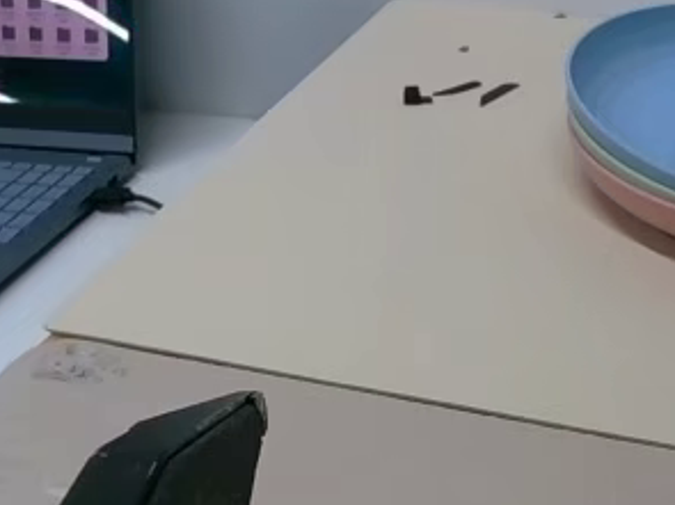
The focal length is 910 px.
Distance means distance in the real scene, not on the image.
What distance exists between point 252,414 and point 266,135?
34.9cm

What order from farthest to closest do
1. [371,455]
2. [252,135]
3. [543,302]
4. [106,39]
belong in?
[106,39], [252,135], [543,302], [371,455]

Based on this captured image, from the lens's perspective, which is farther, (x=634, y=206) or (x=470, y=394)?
(x=634, y=206)

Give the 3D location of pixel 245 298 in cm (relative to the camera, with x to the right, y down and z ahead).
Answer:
(-3.1, 1.7, 32.9)

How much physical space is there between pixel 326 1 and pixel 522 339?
382 mm

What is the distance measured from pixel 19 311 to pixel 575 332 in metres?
0.304

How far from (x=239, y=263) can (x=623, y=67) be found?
0.198 meters

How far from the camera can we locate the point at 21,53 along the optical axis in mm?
634

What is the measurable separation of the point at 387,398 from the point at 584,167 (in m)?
0.141

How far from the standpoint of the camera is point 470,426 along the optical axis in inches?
10.29

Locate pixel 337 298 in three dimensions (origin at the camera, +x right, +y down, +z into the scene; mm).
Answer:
(0, 16, 323)

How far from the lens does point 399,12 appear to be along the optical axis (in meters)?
0.582

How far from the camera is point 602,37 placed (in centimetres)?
40.7

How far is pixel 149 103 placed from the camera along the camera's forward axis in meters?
0.704

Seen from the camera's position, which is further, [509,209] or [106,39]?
[106,39]

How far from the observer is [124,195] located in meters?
0.572

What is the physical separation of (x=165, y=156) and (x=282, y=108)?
18.8 cm

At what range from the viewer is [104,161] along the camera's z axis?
0.613 meters

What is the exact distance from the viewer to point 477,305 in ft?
1.030

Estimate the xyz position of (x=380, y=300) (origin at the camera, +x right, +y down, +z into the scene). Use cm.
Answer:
(1.6, 1.7, 32.1)

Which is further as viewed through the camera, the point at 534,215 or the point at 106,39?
the point at 106,39

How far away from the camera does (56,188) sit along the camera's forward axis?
588mm

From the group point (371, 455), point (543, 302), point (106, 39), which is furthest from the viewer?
point (106, 39)
